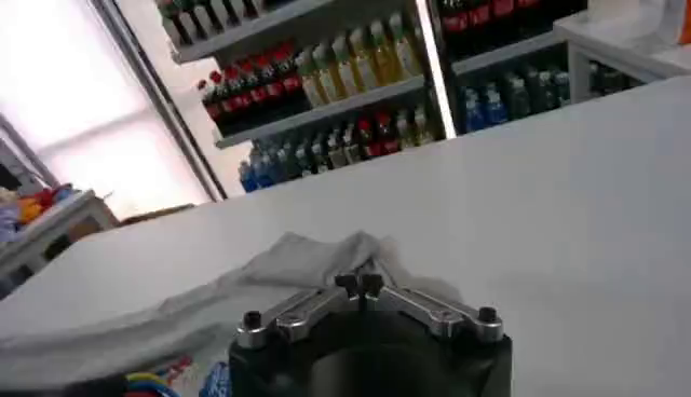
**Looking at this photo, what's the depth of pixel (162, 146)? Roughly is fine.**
~230 centimetres.

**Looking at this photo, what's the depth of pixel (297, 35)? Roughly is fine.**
~152 centimetres.

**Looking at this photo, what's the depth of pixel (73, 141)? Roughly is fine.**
~242 centimetres.

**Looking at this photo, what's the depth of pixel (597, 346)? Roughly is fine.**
~24 centimetres.

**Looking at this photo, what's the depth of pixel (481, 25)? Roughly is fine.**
~115 centimetres.

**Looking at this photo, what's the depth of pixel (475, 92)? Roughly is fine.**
~135 centimetres.

